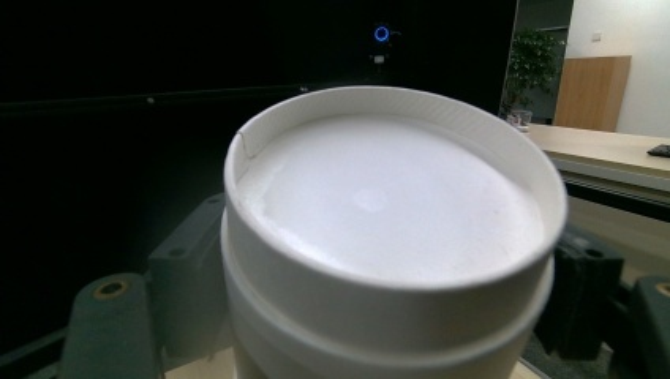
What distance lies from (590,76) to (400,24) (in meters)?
3.26

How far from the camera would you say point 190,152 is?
3.812ft

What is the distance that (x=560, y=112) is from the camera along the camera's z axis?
12.347 ft

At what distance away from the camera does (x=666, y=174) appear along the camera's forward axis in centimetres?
106.9

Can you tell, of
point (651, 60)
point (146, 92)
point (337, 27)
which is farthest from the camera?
point (651, 60)

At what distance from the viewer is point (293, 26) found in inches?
48.45

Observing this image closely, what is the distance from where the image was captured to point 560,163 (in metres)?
1.30

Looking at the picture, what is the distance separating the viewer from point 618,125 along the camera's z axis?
11.430ft

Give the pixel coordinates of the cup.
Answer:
(387, 237)

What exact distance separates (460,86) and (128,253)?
1.27 meters

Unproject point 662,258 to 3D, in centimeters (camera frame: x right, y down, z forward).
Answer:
(109.2, 23.0, 113.6)

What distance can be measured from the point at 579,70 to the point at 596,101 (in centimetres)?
41.8

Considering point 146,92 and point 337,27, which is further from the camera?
point 337,27

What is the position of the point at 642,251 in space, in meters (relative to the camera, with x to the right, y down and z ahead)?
(1.068, 0.218, 1.183)

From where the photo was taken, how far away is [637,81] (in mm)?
3326

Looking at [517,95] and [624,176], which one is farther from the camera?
[517,95]

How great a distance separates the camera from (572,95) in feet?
11.98

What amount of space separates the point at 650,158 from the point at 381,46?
3.470 ft
